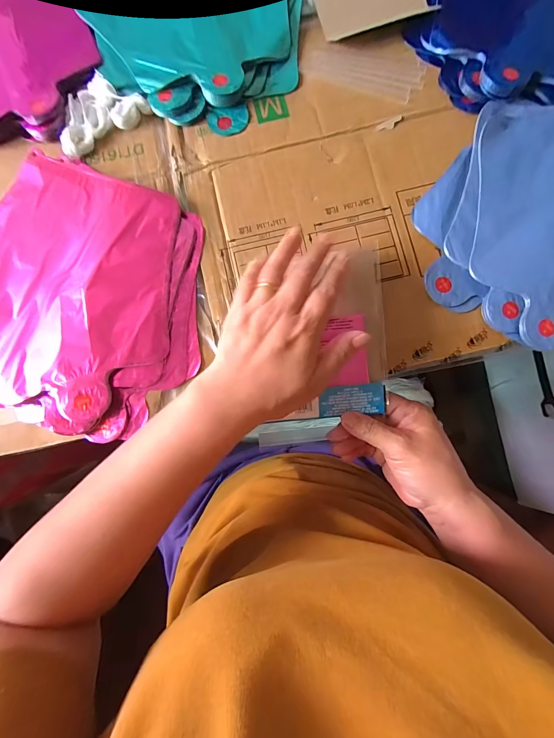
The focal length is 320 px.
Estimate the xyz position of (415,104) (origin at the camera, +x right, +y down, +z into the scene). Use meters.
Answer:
(0.141, -0.271, 0.333)

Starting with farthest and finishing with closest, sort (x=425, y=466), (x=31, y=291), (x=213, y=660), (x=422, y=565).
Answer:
(x=31, y=291) → (x=425, y=466) → (x=422, y=565) → (x=213, y=660)

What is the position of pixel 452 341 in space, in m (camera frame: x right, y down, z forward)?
(0.162, -0.025, 0.300)

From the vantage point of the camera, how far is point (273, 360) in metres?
0.223

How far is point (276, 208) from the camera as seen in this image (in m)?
0.323

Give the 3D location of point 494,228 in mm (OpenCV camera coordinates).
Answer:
(200, -129, 299)

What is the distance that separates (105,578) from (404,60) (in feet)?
1.747

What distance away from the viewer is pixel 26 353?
29.3 centimetres

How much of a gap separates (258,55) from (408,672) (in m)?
0.515

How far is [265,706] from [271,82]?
494mm

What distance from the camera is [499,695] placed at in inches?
5.58

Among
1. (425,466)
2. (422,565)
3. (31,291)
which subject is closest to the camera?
(422,565)

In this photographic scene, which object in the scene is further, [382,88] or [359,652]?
[382,88]

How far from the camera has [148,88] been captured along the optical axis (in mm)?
337

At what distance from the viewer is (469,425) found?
0.807 meters

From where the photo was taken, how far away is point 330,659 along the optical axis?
6.16 inches

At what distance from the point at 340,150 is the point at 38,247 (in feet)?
1.034

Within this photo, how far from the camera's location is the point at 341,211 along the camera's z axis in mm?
320

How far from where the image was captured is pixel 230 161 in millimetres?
334

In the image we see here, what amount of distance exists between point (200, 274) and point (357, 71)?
0.904ft

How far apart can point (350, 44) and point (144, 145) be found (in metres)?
0.247

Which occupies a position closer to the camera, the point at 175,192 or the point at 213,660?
the point at 213,660
